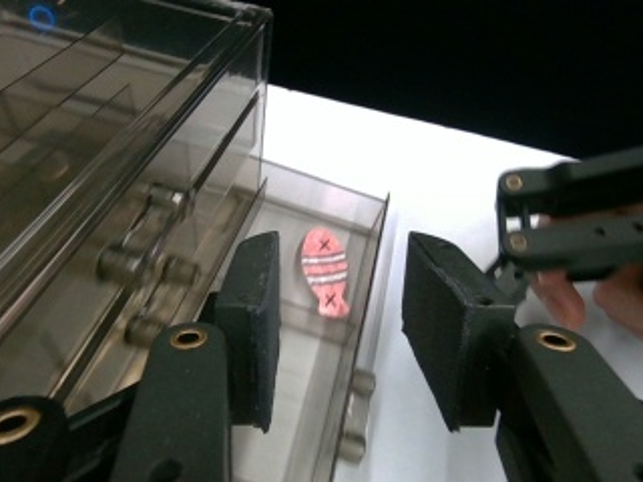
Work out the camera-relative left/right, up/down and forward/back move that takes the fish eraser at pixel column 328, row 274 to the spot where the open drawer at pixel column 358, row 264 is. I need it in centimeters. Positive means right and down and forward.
(+1.7, -0.5, +1.0)
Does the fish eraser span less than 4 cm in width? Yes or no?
yes
